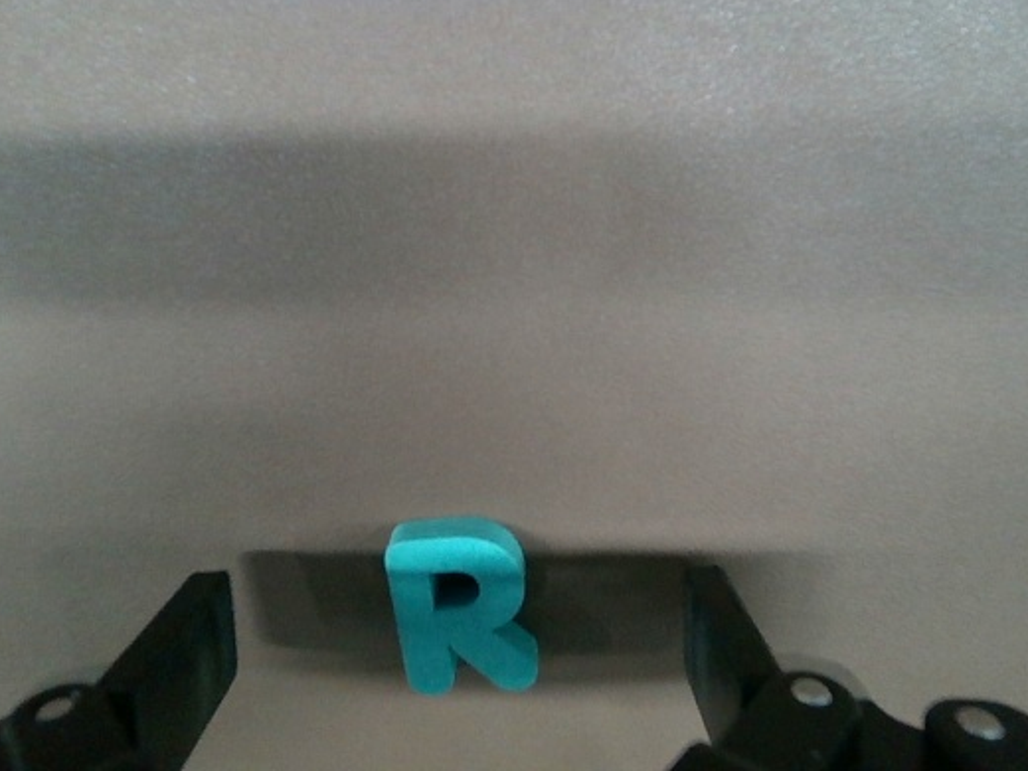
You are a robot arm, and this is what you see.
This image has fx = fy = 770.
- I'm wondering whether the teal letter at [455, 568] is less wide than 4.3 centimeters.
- yes
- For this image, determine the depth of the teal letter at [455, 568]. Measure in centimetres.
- roughly 13.9 centimeters
